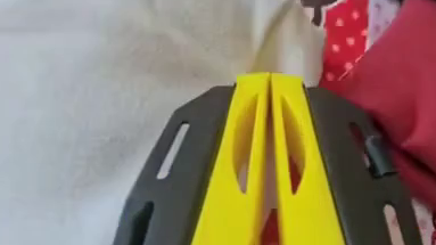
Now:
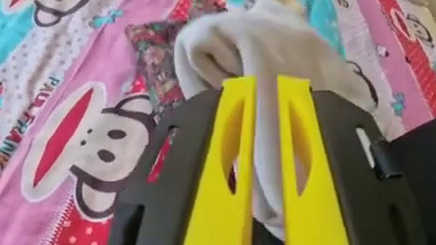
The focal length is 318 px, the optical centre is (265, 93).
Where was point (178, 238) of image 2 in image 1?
on the gripper
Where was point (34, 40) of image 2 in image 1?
out of view
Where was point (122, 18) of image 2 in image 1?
out of view
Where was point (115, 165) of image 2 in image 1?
out of view
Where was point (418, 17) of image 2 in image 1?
out of view
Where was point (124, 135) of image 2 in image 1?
out of view
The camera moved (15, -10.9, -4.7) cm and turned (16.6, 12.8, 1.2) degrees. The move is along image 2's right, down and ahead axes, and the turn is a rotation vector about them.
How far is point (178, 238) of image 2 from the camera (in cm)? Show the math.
Match in image 1: it moves with the camera, so can't triangulate
Depth ~ 6.6 cm
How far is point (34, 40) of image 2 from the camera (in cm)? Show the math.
Match in image 1: out of view, so can't triangulate
Depth ~ 44.7 cm
